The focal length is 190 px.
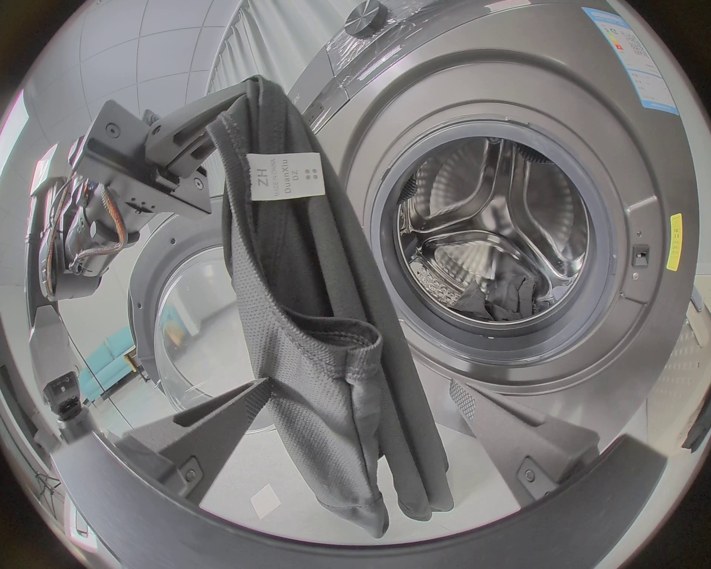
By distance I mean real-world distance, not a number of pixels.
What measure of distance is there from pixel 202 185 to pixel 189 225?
0.172 m

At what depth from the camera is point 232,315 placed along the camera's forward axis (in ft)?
0.886

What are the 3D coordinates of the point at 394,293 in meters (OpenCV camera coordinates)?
(0.066, 0.016, 0.326)

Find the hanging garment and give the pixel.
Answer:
[311,297]

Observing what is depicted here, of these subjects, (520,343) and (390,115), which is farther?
(520,343)

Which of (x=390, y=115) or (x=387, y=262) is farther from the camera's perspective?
(x=387, y=262)

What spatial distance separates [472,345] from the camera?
0.275 m

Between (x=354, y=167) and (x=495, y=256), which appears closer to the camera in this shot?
(x=354, y=167)

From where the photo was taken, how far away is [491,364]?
0.252 m

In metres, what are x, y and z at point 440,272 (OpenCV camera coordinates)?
(0.265, -0.039, 0.574)

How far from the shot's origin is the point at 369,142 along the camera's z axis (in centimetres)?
22.1

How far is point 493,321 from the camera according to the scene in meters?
0.300

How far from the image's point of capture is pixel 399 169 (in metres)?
0.212

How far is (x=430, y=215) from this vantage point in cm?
50.7

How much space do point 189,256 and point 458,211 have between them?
22.46 inches

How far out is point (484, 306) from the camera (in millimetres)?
302

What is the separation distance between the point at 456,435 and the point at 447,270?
1.530 feet

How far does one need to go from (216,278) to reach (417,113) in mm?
343
